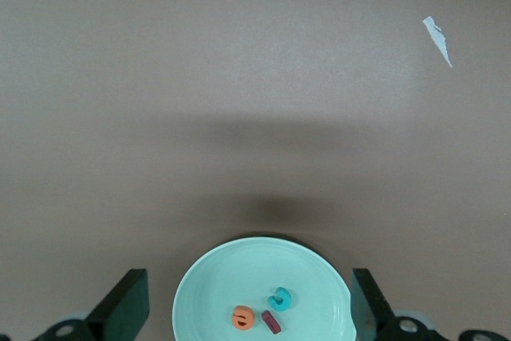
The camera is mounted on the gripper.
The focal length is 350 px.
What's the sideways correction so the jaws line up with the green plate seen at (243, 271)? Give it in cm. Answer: left 2.2 cm
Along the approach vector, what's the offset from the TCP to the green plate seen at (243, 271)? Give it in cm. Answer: approximately 20.4 cm
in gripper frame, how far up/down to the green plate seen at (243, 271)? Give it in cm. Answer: down 9.3 cm
